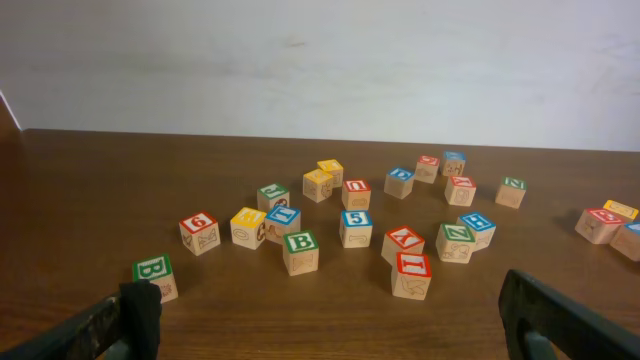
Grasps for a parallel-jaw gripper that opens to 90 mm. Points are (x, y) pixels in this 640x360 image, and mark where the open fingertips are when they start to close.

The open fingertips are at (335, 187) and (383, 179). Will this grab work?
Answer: No

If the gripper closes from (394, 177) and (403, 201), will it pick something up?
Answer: Yes

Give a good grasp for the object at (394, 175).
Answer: [[382, 181], [415, 195]]

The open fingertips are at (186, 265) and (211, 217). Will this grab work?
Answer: Yes

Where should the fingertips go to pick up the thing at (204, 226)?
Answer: [[188, 259], [222, 224]]

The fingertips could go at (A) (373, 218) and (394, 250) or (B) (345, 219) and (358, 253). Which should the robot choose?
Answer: B

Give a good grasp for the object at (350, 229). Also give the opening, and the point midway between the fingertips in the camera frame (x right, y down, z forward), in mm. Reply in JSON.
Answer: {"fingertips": [[331, 235], [377, 234]], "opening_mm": 54, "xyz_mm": [39, 63, 377]}

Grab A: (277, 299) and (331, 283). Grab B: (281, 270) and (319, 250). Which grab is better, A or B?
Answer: B

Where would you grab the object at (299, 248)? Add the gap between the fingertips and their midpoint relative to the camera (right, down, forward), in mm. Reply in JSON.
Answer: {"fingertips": [[274, 264], [324, 253]], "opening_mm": 54, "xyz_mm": [-22, 81, 340]}

